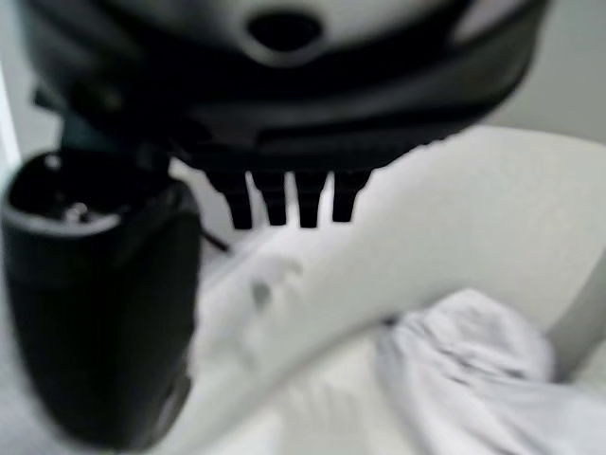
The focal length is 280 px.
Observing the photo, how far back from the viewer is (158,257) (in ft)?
0.206

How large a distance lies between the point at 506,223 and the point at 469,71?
27.4cm

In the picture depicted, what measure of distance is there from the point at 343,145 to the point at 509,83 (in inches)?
1.94

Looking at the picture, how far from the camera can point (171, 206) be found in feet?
0.206

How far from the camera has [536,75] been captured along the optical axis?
1.136ft

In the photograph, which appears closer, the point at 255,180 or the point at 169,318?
the point at 169,318

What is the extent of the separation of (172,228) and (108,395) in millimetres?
44

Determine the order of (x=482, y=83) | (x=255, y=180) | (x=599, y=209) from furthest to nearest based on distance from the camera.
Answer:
(x=599, y=209) > (x=255, y=180) > (x=482, y=83)

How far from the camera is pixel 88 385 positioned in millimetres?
65

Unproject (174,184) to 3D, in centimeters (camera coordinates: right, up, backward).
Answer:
(-2.8, 1.2, -6.3)

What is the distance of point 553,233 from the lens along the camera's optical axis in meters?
0.256

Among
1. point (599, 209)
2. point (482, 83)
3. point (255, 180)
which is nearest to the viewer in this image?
point (482, 83)

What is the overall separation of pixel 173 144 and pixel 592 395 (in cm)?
23.8

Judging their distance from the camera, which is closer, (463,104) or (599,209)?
(463,104)

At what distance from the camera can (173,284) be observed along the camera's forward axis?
6.9 centimetres

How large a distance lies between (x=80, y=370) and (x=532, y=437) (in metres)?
0.204

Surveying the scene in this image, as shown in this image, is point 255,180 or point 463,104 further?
point 255,180

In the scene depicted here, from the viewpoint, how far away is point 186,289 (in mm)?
73

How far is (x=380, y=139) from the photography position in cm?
6.2

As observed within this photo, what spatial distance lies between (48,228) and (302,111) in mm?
50

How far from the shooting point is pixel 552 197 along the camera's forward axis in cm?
27.0

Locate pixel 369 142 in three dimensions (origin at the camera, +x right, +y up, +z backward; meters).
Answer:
(0.015, 0.021, -0.062)

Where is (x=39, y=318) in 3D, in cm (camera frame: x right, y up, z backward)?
(-5.2, -1.6, -5.6)
